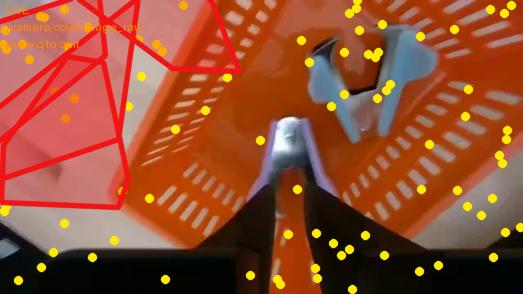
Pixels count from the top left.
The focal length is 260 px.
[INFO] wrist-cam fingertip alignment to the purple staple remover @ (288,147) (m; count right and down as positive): [+0.001, -0.014]
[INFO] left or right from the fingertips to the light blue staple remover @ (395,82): right
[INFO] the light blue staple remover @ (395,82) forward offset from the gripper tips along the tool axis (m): 0.032
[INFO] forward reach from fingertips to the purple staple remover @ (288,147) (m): 0.016
